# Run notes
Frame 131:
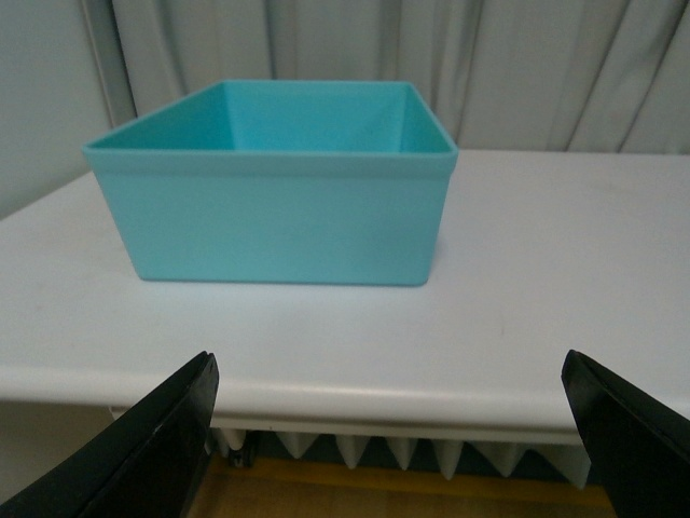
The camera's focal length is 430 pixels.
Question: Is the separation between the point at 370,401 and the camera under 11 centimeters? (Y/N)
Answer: N

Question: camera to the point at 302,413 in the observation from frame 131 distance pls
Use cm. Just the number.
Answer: 25.5

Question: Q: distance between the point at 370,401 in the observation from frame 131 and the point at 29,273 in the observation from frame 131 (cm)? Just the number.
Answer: 31.4

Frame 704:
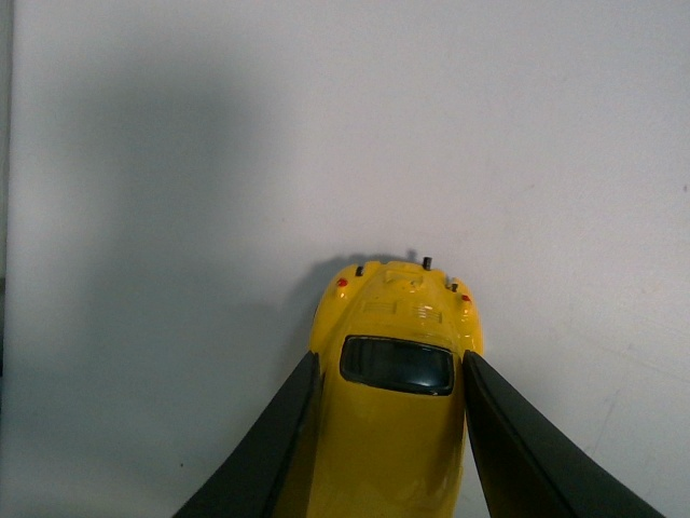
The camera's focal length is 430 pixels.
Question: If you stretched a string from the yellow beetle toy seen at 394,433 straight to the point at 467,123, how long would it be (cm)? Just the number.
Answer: 8.7

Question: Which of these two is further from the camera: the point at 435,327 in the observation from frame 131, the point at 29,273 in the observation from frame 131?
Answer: point at 29,273 in the observation from frame 131

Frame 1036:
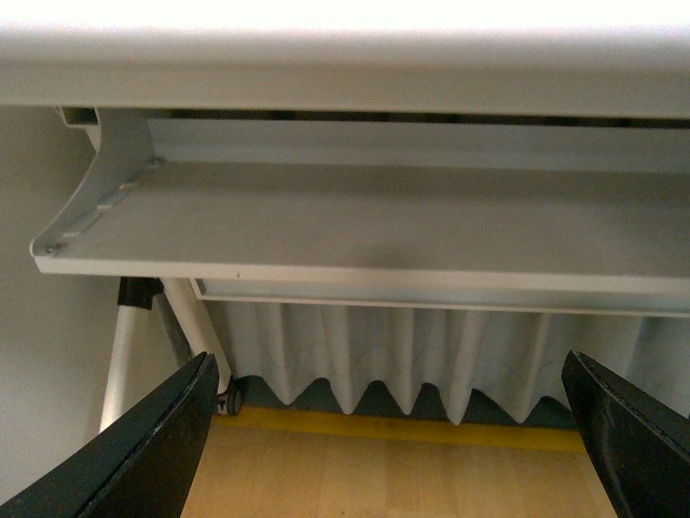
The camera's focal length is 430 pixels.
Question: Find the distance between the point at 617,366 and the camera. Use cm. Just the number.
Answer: 70.1

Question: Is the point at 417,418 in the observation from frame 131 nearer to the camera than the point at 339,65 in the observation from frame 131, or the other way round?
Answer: point at 417,418 in the observation from frame 131

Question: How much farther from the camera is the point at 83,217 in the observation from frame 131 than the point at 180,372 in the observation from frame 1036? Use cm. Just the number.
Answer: 38.3

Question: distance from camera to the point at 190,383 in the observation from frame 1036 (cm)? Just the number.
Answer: 8.5

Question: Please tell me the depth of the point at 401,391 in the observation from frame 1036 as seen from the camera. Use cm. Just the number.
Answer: 75.3

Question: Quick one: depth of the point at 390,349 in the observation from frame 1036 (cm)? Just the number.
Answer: 76.3

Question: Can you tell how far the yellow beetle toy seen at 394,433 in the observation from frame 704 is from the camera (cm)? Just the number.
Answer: 8.7

